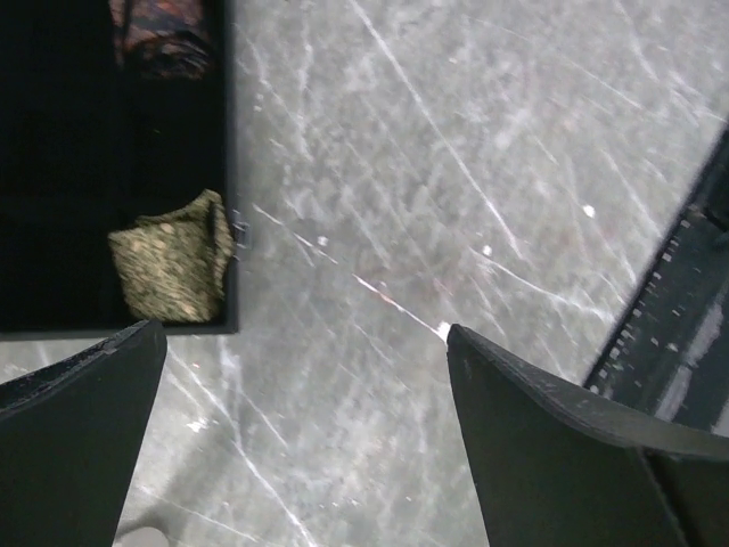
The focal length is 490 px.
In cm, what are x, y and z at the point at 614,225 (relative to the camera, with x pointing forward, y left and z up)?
(46.3, -22.5, 4.4)

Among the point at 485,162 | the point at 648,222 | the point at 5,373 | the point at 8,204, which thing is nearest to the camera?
the point at 8,204

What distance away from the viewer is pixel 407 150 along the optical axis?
1.398 feet

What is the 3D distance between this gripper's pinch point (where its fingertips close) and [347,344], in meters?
0.25

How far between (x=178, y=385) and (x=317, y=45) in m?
0.30

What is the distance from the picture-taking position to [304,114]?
0.41 metres

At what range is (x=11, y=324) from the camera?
29.1cm

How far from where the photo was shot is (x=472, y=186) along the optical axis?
1.430 ft

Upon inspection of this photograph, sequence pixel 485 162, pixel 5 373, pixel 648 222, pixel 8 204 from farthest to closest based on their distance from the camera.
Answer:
1. pixel 648 222
2. pixel 485 162
3. pixel 5 373
4. pixel 8 204

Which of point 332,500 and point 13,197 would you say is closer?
point 13,197

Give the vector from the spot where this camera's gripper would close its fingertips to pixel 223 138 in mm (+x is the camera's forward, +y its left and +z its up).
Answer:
(169, 75, 107)

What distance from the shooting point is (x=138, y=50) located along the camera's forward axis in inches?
12.74

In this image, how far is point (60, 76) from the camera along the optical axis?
31.9 centimetres

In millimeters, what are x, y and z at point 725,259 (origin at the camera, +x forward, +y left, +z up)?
(481, -333, 13)

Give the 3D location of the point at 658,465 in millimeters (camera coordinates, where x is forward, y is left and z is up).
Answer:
(58, -33, -22)

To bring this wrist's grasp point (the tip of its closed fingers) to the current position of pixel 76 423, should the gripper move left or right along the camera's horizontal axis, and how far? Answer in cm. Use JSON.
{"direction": "left", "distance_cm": 3.9}

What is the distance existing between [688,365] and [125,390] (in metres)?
0.49

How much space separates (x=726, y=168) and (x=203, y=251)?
48.5 centimetres

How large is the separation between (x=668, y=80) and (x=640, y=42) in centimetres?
4.5

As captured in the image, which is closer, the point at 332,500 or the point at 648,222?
the point at 332,500

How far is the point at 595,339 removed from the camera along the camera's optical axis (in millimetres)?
447

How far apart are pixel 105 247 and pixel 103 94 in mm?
108

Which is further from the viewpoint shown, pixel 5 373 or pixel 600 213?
pixel 600 213

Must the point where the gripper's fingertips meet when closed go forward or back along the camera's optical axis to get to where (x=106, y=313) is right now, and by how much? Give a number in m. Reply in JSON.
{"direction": "forward", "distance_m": 0.160}

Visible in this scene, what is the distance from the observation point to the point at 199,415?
0.37 metres

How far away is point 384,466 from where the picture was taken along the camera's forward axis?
39.4 cm

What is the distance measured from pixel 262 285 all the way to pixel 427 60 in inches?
9.65
